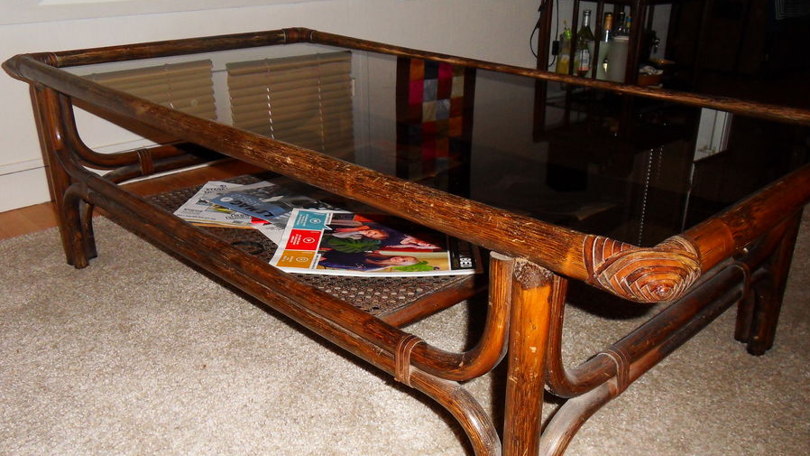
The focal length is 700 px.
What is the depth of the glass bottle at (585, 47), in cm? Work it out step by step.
Endpoints: (588, 9), (581, 77)
Physical span ~ 32.6 cm
Apparent span = sqrt((588 - 581)**2 + (77 - 9)**2) = 68 px
Distance from the camera = focal length * physical span / apparent span = 700 * 32.6 / 68 = 335.6 cm
